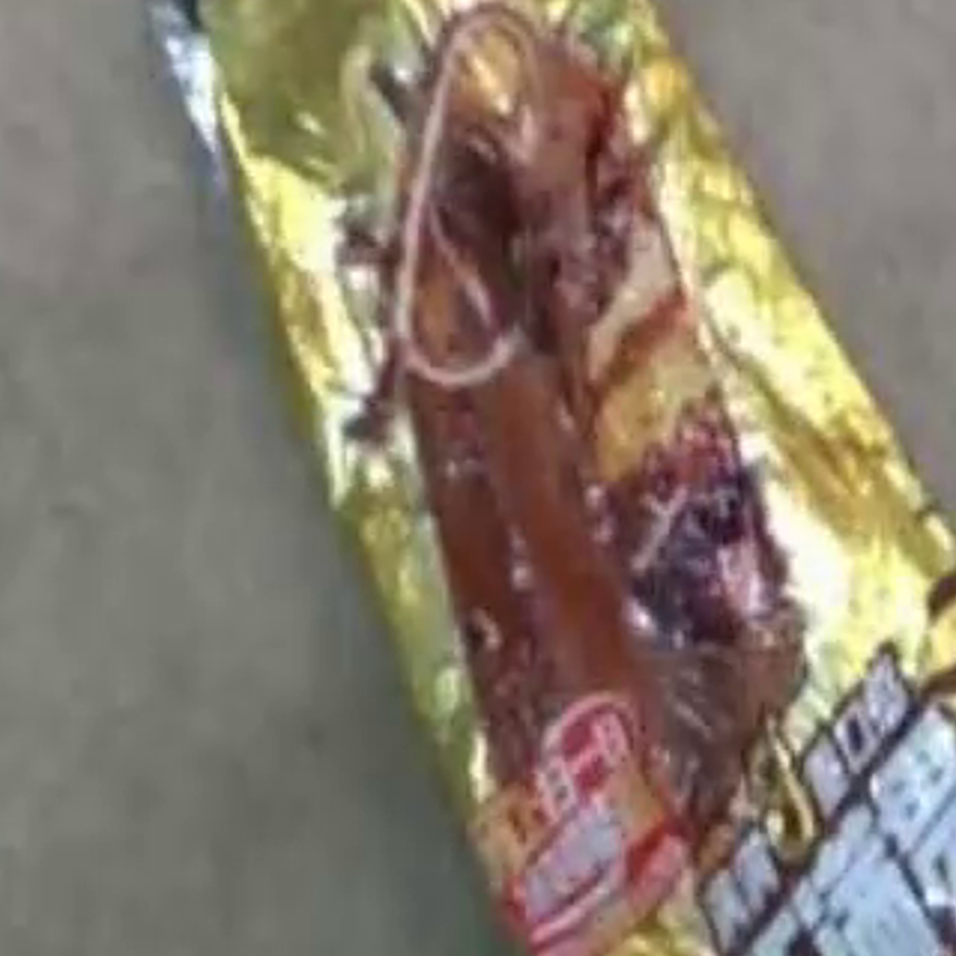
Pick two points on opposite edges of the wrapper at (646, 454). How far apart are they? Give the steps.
Physical span ≈ 7.1 cm
Endpoints: (383, 614), (838, 339)
Span in the image = √((838 - 383)² + (614 - 339)²) = 532 px
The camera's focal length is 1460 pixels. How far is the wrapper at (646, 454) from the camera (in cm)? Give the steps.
Depth = focal length · physical span / span in the image = 1460 · 7.1 / 532 = 19.5 cm
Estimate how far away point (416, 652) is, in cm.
19.5
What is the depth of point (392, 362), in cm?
20.8
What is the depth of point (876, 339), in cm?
21.3
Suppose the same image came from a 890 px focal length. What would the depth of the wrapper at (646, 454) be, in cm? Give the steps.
Depth = focal length · physical span / span in the image = 890 · 7.1 / 532 = 11.9 cm
